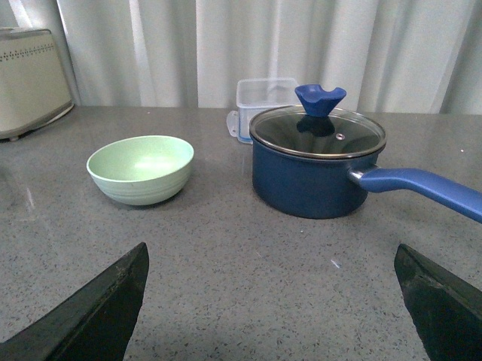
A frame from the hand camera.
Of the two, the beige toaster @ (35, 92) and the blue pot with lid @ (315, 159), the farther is the beige toaster.
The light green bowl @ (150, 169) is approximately 12.3 centimeters in width.
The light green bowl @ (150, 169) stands 5.6 centimeters high.
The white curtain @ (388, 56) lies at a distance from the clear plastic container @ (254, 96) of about 32.0 centimeters.
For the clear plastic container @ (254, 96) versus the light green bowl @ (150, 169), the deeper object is the clear plastic container.
